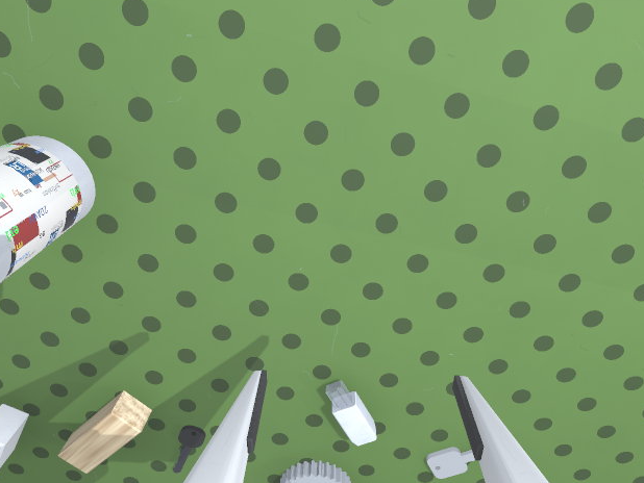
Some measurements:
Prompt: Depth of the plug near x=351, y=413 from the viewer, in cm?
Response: 30.1 centimeters

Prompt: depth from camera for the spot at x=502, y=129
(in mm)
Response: 231 millimeters

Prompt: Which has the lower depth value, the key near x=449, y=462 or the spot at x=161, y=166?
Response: The spot at x=161, y=166

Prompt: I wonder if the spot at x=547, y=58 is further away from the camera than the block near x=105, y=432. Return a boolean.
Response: False

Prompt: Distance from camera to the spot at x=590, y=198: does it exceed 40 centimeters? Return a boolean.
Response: False

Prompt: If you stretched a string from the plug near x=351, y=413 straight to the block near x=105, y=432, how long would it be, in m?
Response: 0.164 meters

